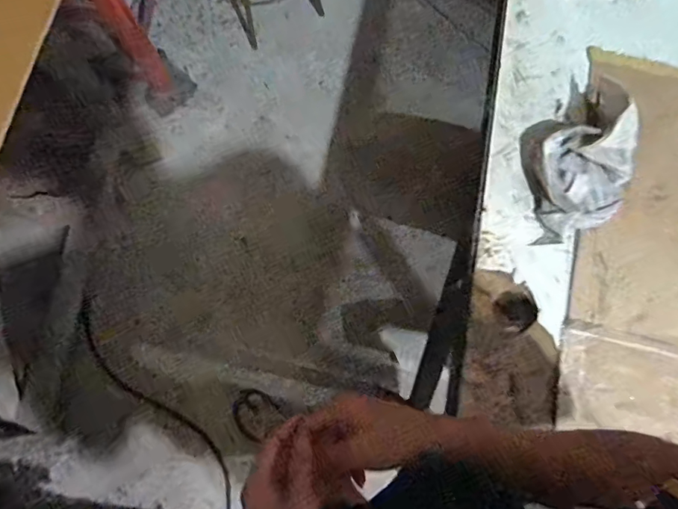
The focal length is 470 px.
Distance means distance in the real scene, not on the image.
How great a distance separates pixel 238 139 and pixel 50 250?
0.64 m

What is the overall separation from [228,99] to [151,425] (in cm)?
103.0

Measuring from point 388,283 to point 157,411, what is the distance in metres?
0.76

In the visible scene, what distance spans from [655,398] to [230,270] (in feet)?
3.81

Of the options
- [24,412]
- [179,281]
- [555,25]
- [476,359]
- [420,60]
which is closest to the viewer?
[476,359]

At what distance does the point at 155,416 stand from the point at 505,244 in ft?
3.72

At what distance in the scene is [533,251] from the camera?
2.163ft

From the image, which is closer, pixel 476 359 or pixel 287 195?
pixel 476 359

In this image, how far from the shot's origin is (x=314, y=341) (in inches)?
57.26

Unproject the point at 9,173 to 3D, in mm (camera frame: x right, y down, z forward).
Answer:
(-860, -216, 1256)

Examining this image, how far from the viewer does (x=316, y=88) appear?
161.4 centimetres

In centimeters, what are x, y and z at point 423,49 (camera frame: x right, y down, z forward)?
(31.0, -75.5, 167.1)

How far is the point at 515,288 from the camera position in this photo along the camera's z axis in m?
0.65

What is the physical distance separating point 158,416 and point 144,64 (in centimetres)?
102.6

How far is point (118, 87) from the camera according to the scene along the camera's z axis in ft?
4.56

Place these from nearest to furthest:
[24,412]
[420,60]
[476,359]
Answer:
[476,359] < [24,412] < [420,60]

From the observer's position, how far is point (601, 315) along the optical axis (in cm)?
64.3

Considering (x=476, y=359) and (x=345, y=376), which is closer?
(x=476, y=359)

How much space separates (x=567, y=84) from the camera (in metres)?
0.73

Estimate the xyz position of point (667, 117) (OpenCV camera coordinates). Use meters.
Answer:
(0.507, -0.211, 0.691)

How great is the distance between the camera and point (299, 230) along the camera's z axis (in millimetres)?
1505

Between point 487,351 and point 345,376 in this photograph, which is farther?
point 345,376

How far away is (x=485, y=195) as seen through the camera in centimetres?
68.1
